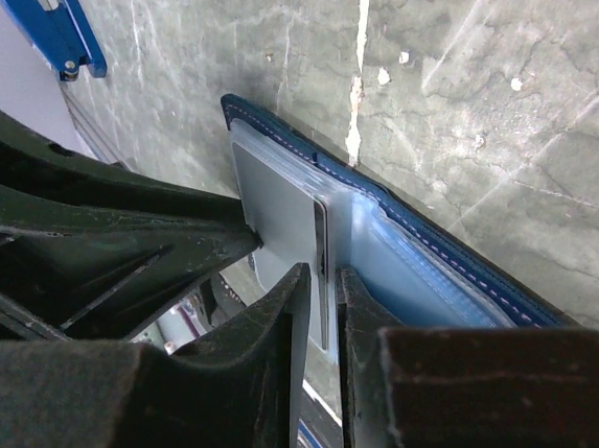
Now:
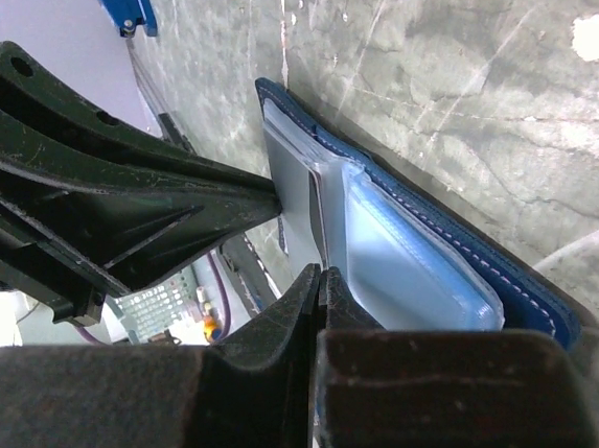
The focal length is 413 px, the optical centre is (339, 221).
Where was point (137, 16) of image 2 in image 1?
[80, 54]
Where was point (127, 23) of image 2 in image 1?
[68, 65]
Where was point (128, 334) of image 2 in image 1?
hidden
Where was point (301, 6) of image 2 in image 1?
[407, 62]
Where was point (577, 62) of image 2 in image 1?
out of view
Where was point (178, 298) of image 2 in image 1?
hidden
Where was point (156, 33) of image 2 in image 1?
[105, 74]
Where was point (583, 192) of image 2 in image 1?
out of view
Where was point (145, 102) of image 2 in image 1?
[87, 146]
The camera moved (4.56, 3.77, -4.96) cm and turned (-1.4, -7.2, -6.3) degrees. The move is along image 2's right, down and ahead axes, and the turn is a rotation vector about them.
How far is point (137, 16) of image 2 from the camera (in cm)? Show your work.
Match in image 1: (80, 54)
Lens distortion: small
Without the rotation = (80, 54) rotated by (1.4, 7.2, 6.3) degrees = (164, 30)
Parallax in x = 164 - 137 = 27 px
Pixels from centre = 164 - 339 = -175 px
Depth = (focal length · move right - pixels from centre · move ahead) / parallax = (413 · 4.56 - (-175) · (-4.96)) / 27 = (1883.28 - 868) / 27 = 1015.28 / 27 = 37.6 cm
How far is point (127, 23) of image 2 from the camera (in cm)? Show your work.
Match in image 1: (68, 65)
Lens distortion: small
Without the rotation = (68, 65) rotated by (1.4, 7.2, 6.3) degrees = (152, 40)
Parallax in x = 152 - 127 = 25 px
Pixels from centre = 152 - 339 = -187 px
Depth = (focal length · move right - pixels from centre · move ahead) / parallax = (413 · 4.56 - (-187) · (-4.96)) / 25 = (1883.28 - 927.52) / 25 = 955.76 / 25 = 38.2 cm
